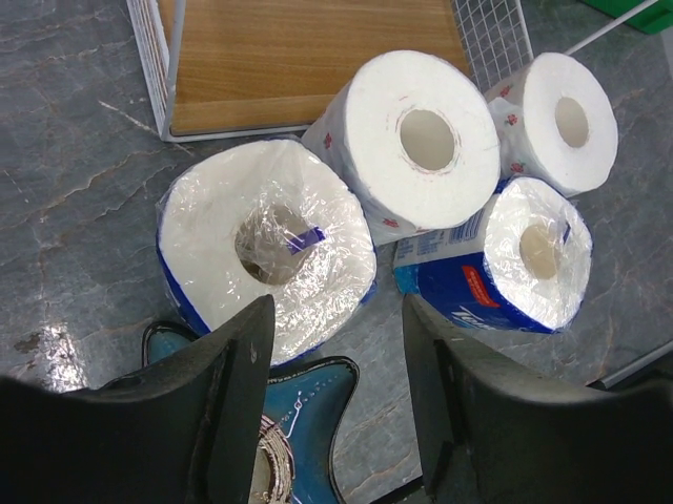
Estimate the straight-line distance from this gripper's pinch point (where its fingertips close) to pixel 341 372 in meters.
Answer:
0.154

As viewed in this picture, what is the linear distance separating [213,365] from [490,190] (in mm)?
222

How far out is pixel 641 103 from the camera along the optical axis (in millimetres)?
565

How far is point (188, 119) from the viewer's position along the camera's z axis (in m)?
0.285

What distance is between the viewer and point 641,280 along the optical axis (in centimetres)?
51.4

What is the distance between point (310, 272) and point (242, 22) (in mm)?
224

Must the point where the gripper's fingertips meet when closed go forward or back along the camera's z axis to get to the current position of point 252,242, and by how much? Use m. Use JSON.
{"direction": "forward", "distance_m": 0.044}

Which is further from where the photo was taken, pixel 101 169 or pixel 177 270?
pixel 101 169

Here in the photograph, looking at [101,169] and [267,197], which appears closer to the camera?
[267,197]

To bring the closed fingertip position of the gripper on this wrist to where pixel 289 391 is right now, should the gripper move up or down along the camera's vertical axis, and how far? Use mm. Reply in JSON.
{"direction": "down", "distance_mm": 78}

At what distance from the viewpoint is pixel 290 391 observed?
28.8 centimetres

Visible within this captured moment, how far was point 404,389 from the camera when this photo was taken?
0.349 metres

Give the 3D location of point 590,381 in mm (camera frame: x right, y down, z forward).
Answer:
(275, 142, 451)

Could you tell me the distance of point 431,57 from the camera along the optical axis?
9.85 inches

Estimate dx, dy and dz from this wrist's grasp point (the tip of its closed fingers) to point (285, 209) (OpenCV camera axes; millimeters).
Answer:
(-26, -40, 53)

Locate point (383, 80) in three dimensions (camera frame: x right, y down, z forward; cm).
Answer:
(2.3, -9.9, 23.5)

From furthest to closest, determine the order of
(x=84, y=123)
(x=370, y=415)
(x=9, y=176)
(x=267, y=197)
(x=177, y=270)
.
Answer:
(x=370, y=415), (x=84, y=123), (x=9, y=176), (x=267, y=197), (x=177, y=270)

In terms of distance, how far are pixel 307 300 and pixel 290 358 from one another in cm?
2.9

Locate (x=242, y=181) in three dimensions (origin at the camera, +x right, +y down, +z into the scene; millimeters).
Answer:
(-47, -34, 195)

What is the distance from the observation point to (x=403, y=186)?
231 millimetres

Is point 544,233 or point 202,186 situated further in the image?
point 544,233

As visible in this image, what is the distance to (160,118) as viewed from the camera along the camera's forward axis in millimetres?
280

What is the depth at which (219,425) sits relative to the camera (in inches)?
3.25

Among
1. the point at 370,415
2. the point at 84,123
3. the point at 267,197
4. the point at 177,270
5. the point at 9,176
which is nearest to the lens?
the point at 177,270

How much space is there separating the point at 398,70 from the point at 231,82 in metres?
0.132

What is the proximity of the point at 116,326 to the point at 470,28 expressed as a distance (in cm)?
43.4

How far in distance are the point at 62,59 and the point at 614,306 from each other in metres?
0.585
